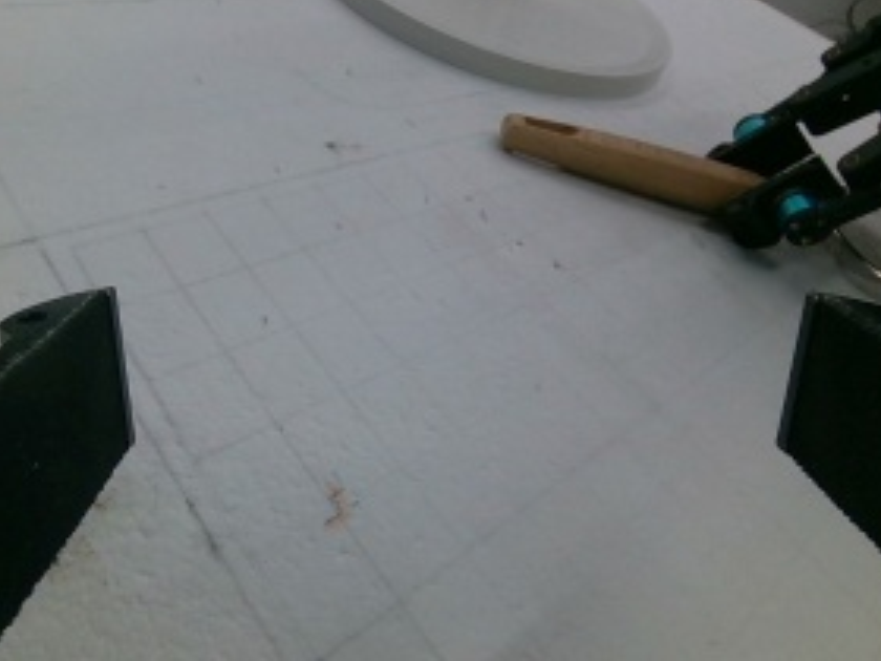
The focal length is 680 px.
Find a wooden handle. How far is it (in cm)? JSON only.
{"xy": [662, 174], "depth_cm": 27.0}
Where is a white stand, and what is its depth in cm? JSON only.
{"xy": [533, 23], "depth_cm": 35.4}
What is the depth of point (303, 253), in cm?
20.1
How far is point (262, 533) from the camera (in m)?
0.14
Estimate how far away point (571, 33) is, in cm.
35.9
